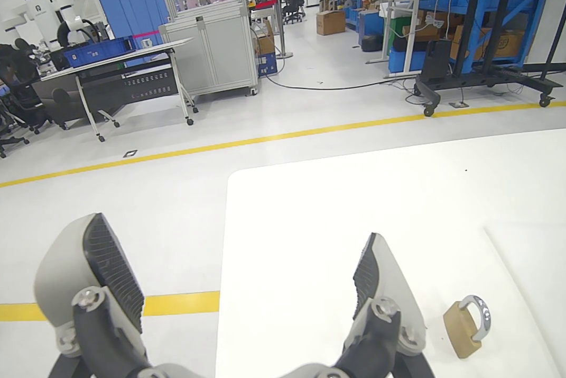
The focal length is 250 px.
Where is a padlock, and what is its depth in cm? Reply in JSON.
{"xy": [465, 335], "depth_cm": 22.4}
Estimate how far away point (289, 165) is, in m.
0.491
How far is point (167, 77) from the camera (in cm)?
232.5
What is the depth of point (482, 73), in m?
1.872
